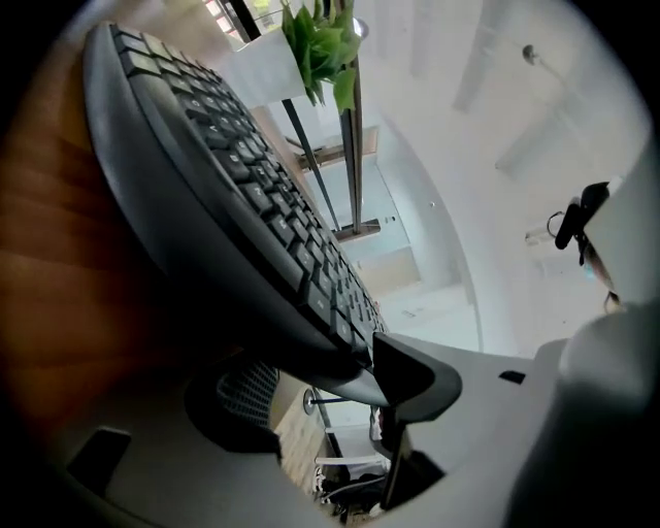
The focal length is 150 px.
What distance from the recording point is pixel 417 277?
11.153ft

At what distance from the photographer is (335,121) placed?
2.46 m

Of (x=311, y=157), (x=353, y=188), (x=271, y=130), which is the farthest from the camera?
(x=353, y=188)

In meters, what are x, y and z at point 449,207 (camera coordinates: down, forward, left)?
(-0.697, 1.693, -1.524)

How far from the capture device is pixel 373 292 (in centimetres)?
348.7

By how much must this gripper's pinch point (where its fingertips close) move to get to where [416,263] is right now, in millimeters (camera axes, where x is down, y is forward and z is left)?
(-4, 3289, -1967)

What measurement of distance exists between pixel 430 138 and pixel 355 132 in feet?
7.95

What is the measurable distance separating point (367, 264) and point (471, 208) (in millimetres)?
2375

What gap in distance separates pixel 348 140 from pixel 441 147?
2.36m

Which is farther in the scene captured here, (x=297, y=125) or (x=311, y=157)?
(x=311, y=157)

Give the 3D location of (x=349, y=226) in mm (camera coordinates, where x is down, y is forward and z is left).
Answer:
(-376, 1646, -188)

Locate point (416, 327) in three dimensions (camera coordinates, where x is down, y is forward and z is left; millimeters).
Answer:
(740, 1550, -945)

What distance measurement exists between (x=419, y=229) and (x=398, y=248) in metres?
0.66

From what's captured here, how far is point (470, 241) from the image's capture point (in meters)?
1.58

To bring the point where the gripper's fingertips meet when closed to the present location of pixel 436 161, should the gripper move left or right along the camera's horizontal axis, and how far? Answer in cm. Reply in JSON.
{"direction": "right", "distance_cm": 152.0}

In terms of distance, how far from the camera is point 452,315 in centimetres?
151.5

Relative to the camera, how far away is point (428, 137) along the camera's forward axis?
1.84 metres

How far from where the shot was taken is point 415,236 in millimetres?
3408

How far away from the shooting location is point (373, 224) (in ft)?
5.95

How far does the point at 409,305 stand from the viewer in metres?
2.55

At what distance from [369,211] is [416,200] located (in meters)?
1.18

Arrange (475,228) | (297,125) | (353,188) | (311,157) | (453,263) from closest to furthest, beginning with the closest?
(297,125), (311,157), (353,188), (475,228), (453,263)

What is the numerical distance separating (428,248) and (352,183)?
3195mm

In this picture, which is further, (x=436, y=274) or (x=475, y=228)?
(x=436, y=274)

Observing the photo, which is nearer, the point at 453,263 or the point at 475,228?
the point at 475,228

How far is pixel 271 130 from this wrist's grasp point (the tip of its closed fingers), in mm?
482

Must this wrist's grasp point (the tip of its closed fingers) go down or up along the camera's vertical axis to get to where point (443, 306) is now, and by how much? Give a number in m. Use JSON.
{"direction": "down", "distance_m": 0.572}
